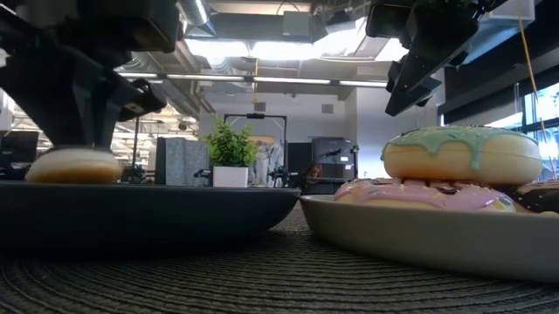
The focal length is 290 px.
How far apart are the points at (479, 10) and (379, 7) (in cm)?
9.5
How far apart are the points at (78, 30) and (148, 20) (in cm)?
5.2
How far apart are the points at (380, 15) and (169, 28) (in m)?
0.227
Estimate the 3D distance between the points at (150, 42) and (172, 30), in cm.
2.0
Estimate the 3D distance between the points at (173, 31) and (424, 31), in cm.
22.2
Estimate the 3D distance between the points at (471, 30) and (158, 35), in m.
0.258
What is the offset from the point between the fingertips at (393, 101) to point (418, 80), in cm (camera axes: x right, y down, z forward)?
1.5, -1.5, -2.0
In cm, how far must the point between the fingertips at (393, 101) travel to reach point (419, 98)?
5.1
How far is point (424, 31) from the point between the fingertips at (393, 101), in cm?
6.7
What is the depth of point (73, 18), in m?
0.189
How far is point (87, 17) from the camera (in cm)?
20.1
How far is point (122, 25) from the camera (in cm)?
20.6
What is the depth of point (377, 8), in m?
0.309
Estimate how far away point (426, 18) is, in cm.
26.0
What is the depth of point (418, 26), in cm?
26.0
